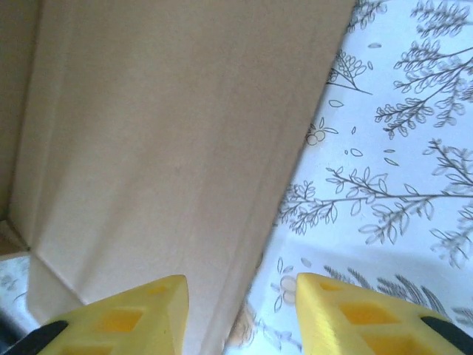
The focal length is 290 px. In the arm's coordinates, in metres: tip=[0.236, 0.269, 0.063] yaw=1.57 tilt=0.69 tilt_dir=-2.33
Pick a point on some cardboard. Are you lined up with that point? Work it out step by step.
Cardboard: at (170, 109)
Going straight down, the gripper lands at: (296, 253)
Error right in the image ≈ -0.077 m
Error up in the image ≈ 0.079 m
Image right, in the arm's axes = (cos(yaw), sin(yaw)) = (cos(1.57), sin(1.57)) = (0.001, 1.000)
Image up, in the arm's axes = (-sin(yaw), cos(yaw)) = (-1.000, 0.001)
Move = error right * image right + error up * image up = -0.077 * (0.001, 1.000) + 0.079 * (-1.000, 0.001) = (-0.079, -0.077) m
New position = tip + move = (0.236, 0.269) + (-0.079, -0.077) = (0.157, 0.192) m
Length of the move = sqrt((-0.079)^2 + (-0.077)^2) = 0.110 m
Lined up (within 0.02 m)? 0.110 >= 0.02, so no
